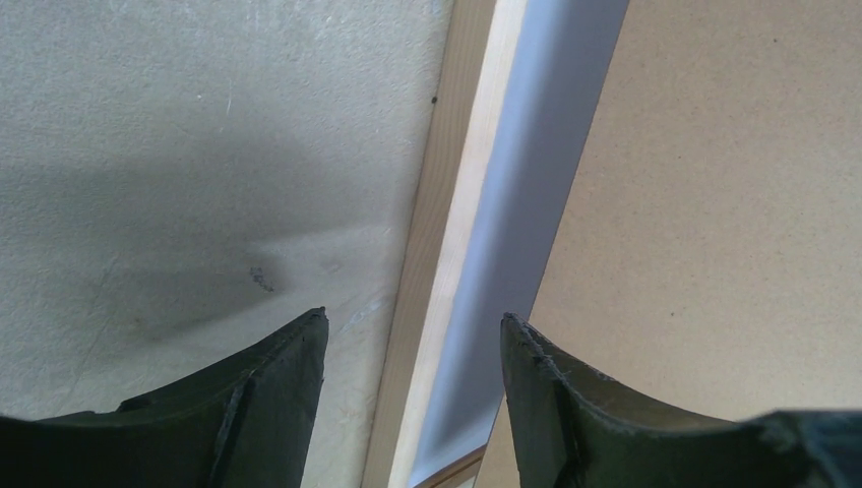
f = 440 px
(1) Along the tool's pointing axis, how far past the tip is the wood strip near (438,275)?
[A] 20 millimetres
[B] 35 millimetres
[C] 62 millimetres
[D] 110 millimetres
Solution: B
